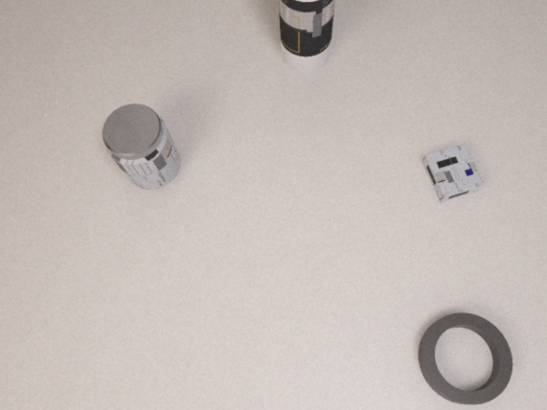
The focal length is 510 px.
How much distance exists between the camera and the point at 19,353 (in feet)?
2.152

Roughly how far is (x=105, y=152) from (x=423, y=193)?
1.502 ft

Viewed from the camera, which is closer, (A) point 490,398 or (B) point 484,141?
(A) point 490,398

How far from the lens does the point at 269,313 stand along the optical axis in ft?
2.162

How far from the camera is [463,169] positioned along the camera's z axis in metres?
0.692

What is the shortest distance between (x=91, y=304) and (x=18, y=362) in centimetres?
11.1

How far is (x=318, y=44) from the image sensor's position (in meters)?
0.729

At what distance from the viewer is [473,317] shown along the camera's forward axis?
62.2 cm

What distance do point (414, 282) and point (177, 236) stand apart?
32.1 centimetres

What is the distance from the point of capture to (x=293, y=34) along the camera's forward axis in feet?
2.328

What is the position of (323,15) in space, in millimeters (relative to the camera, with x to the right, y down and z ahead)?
(66, -249, 678)

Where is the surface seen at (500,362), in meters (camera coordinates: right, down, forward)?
(0.268, 0.186, 0.602)

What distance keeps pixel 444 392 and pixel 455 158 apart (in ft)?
0.996

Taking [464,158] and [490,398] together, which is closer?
[490,398]

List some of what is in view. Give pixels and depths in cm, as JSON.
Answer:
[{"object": "jar", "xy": [141, 146], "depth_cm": 63.2}, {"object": "box", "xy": [452, 172], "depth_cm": 69.1}]

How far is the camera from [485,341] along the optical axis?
24.97 inches

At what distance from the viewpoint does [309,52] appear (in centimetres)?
73.9
